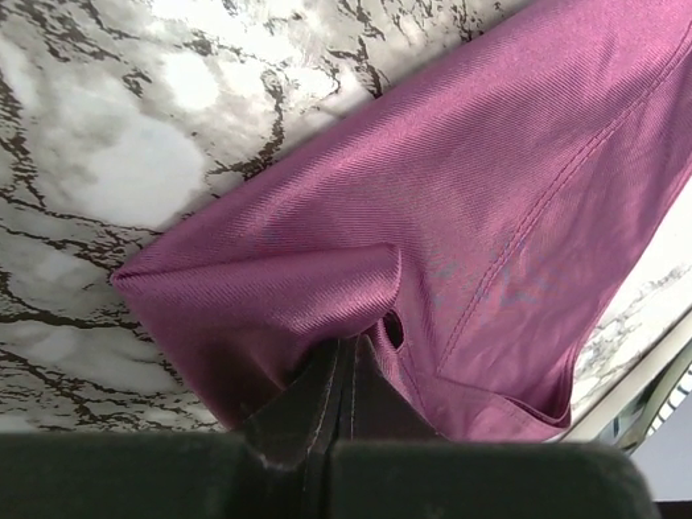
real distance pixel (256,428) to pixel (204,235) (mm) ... 41
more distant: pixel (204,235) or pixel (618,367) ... pixel (618,367)
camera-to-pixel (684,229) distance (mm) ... 327
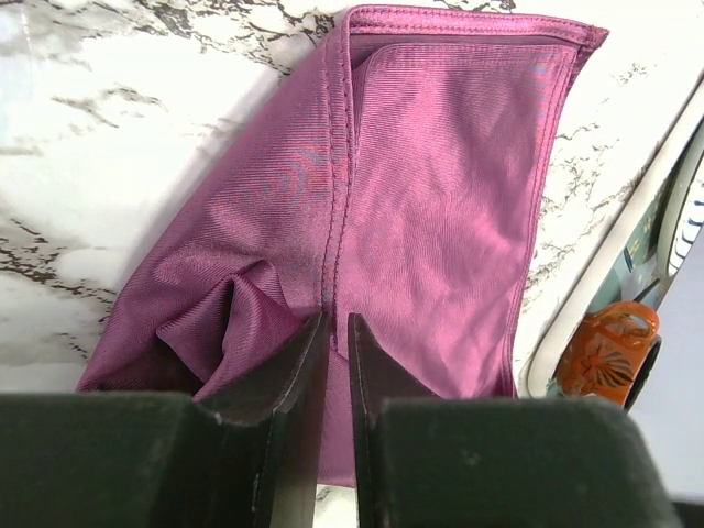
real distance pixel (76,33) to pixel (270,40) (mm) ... 43
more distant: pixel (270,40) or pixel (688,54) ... pixel (688,54)
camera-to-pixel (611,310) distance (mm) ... 321
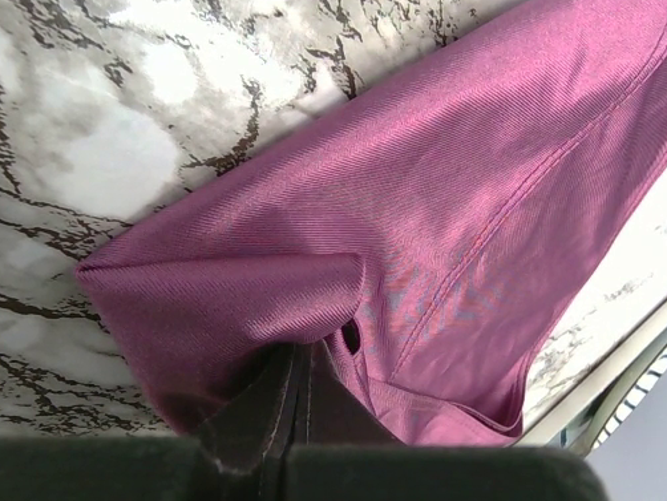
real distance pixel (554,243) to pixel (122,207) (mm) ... 203
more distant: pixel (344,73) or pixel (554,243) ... pixel (554,243)
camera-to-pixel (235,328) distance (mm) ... 115
